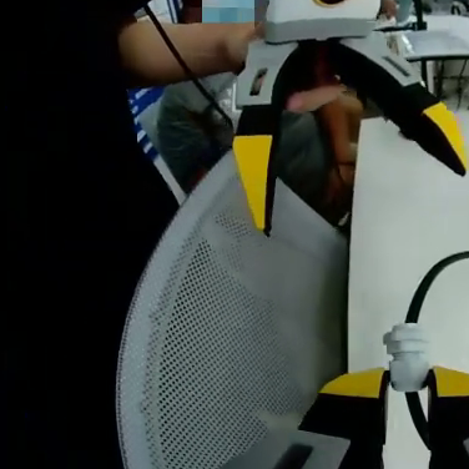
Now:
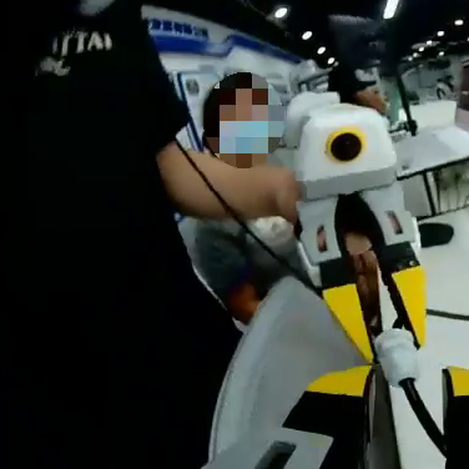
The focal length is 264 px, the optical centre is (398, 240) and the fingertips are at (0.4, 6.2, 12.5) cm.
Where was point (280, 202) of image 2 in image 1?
[231, 46]
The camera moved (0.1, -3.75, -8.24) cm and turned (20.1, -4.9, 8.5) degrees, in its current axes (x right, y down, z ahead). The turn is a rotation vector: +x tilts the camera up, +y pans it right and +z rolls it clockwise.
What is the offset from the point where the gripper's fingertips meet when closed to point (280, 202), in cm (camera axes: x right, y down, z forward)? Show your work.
Same point in image 1: (231, 46)
Lens distortion: too large to triangulate
Depth ≈ 25.1 cm
Right of the camera ≈ -12.2 cm
Down from the camera ≈ -3.9 cm
Offset = (right, down, depth) - fingertips = (-12.2, -3.9, 25.1) - (0.4, 6.2, 12.5) = (-12.6, -10.1, 12.6) cm
Would closing now pinch that exact spot? no
